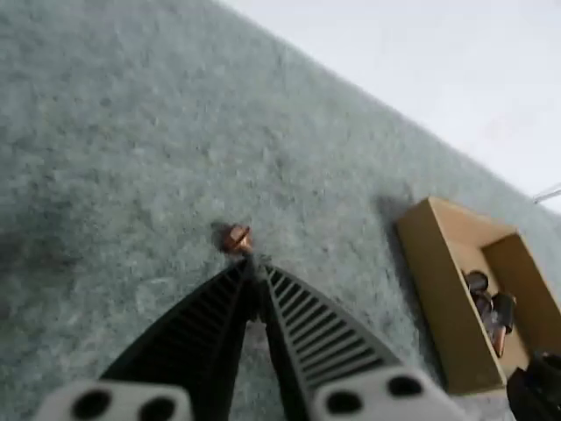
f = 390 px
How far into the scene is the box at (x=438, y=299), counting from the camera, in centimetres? The box at (x=438, y=299) sits about 29.7 cm away.
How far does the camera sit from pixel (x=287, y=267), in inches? Looks like 9.7 in.
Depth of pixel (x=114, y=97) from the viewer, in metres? Roughly 0.243 m.
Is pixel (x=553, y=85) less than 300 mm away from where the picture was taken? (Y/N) N
